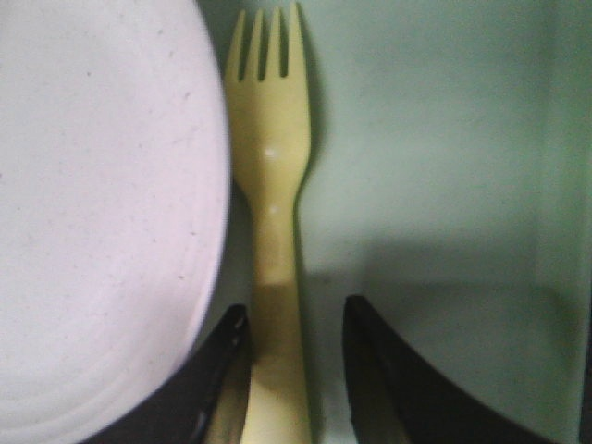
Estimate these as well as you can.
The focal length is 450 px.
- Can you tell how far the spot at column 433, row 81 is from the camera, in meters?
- 0.120 meters.
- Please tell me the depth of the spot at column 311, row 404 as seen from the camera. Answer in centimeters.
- 12.7 centimeters.
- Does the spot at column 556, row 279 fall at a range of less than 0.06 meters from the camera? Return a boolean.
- False
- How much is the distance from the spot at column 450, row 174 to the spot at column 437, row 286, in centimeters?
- 2.9 centimeters.
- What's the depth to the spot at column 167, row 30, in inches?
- 5.2 inches.
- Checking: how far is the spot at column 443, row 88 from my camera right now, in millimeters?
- 120 millimeters.
